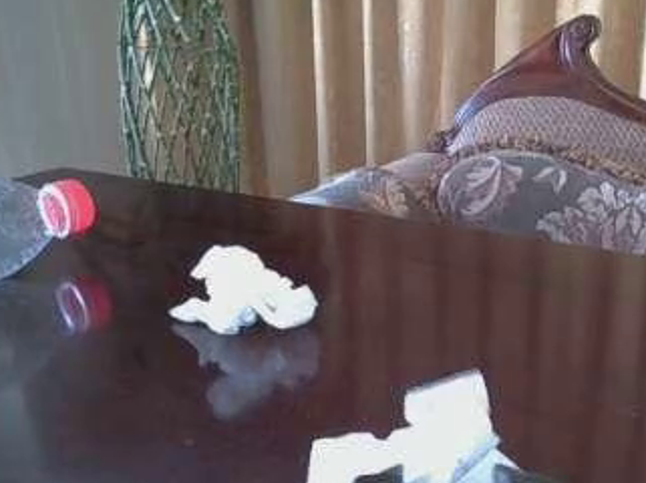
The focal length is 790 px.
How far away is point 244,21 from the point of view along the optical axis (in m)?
2.746

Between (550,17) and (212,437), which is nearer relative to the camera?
(212,437)

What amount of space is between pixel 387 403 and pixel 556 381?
0.070 meters

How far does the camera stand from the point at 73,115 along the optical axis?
2842 millimetres

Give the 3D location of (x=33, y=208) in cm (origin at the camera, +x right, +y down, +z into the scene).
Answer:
(-16.2, -1.8, 46.8)

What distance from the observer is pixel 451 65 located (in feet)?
7.847

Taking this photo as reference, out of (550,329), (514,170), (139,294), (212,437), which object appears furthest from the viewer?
(514,170)

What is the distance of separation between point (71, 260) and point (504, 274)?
264mm

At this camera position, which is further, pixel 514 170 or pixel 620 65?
pixel 620 65

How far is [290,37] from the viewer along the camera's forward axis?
2.681 metres

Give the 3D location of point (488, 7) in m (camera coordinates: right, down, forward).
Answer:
(0.482, -0.676, 2.293)

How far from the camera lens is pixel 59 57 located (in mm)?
2775

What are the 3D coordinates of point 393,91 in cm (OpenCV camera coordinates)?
(22.9, -47.0, 252.0)

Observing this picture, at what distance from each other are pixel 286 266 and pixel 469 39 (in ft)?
6.635

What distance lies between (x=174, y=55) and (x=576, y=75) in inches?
38.78

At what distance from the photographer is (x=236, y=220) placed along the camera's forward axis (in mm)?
567

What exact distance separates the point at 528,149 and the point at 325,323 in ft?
3.867

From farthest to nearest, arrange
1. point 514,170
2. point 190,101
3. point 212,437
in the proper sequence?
point 190,101
point 514,170
point 212,437

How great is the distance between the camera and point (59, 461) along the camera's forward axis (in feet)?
0.943

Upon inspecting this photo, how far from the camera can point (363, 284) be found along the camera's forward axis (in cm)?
42.9

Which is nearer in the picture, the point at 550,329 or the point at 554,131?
the point at 550,329

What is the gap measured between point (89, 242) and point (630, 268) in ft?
1.120

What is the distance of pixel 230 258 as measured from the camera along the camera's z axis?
370mm
